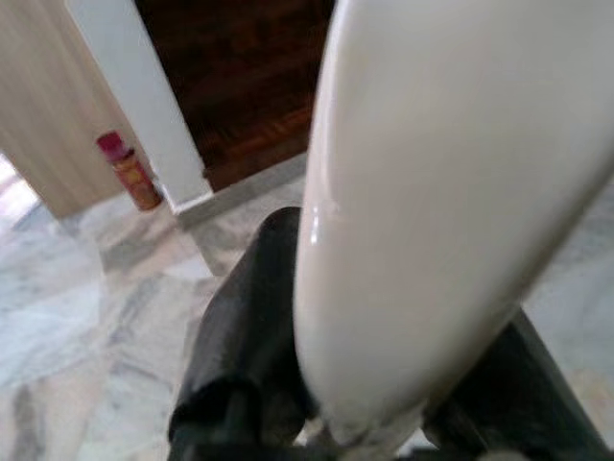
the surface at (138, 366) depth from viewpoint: 101.3 centimeters.
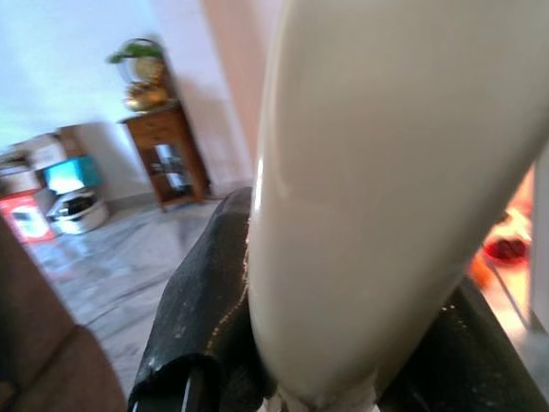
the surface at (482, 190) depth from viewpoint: 5.9 centimeters.
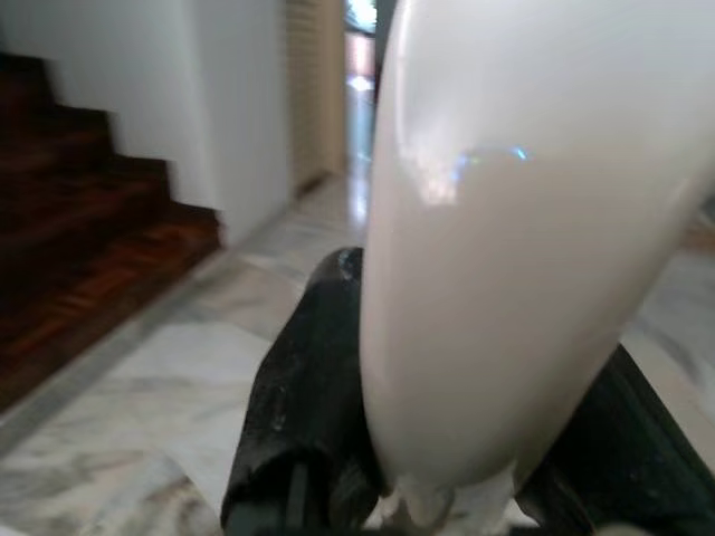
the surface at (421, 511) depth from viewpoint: 6.4 centimeters.
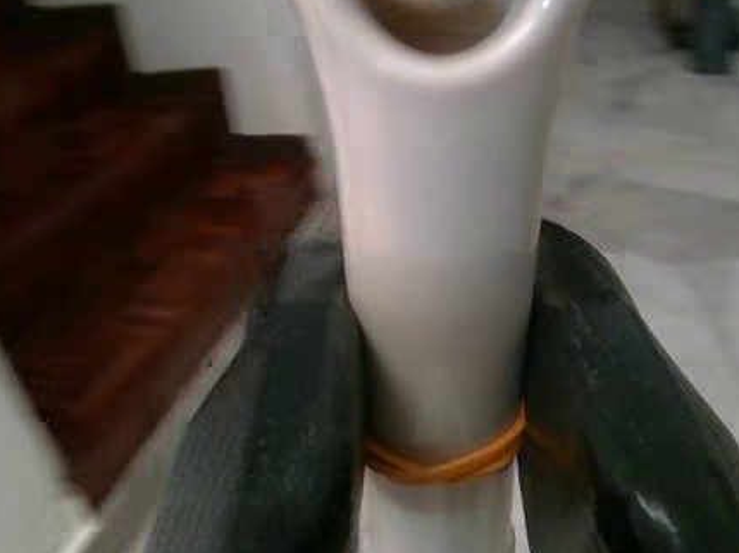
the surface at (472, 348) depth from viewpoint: 7.3 centimeters.
